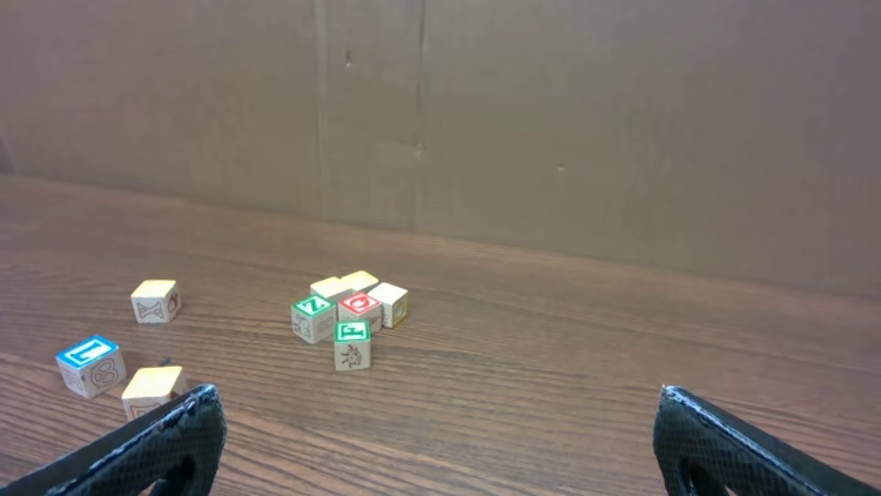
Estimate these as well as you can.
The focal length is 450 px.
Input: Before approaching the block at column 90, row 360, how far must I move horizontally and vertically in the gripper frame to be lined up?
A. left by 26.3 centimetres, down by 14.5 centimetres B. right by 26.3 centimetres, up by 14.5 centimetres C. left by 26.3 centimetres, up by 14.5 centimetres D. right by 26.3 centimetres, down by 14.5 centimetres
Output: A. left by 26.3 centimetres, down by 14.5 centimetres
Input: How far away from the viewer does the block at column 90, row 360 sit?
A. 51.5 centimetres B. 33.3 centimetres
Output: B. 33.3 centimetres
